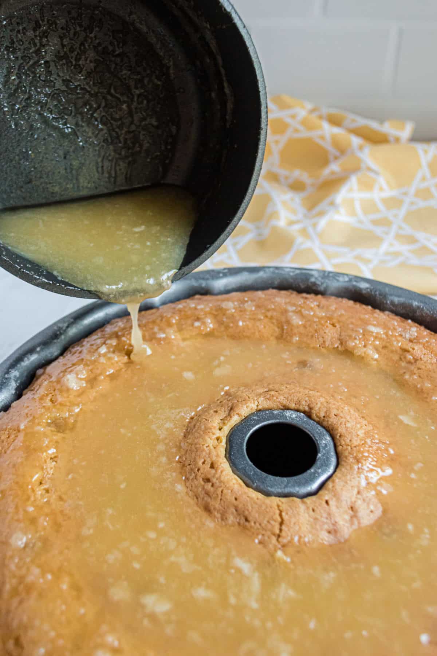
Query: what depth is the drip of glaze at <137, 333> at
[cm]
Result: 43.6 centimetres or so.
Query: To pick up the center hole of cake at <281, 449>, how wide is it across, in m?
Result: 0.035 metres, roughly.
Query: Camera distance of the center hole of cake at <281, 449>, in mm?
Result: The camera is 418 millimetres from the center hole of cake at <281, 449>.
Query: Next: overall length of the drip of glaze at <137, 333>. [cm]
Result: Around 2.8 centimetres long.
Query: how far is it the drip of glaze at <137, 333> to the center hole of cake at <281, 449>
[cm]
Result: Roughly 9.3 centimetres.
